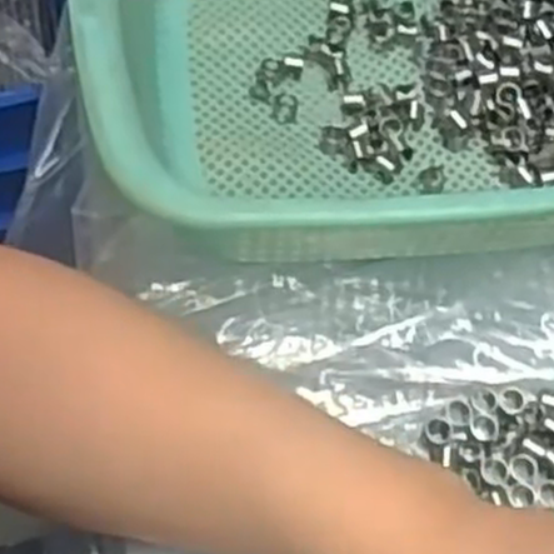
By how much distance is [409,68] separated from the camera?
0.42m

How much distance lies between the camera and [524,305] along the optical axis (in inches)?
14.95

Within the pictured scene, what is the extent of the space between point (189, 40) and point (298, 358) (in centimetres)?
15.0

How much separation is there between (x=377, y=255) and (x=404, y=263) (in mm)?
11

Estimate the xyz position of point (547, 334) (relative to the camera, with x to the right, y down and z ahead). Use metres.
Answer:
(0.099, 0.021, 0.360)

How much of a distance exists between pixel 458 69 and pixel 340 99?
5.1cm

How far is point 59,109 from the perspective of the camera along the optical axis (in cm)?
41.4

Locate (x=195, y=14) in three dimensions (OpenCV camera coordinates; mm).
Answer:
(-35, -114, 433)

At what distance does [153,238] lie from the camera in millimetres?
388

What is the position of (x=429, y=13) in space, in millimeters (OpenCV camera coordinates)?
(67, -117, 432)

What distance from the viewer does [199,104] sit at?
41.6cm

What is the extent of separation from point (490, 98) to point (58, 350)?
203mm

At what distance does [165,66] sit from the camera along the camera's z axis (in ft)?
1.36

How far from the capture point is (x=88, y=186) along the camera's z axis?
0.40 meters

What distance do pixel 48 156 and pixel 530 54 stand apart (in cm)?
20.2

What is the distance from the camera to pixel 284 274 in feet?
1.25

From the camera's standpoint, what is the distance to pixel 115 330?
32.1 centimetres
